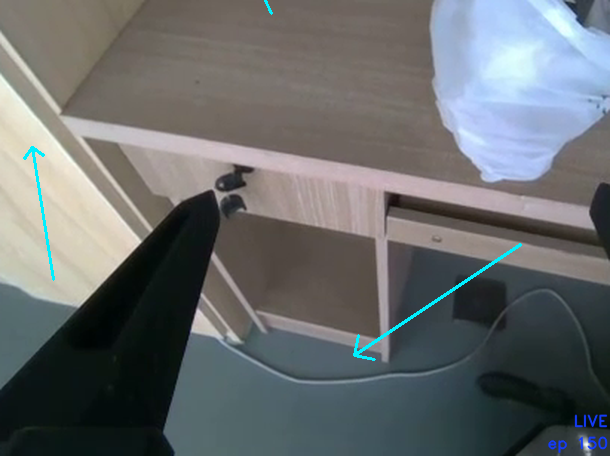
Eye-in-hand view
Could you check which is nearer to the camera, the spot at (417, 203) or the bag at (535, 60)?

Closer: the bag at (535, 60)

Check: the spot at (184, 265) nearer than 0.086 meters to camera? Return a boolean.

False

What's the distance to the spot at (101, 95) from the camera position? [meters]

0.450 meters.

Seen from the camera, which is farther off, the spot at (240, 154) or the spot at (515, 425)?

My answer is the spot at (515, 425).

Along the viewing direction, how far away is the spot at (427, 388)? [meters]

Looks like 0.906 meters.

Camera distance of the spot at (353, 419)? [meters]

I'd estimate 0.898 meters.

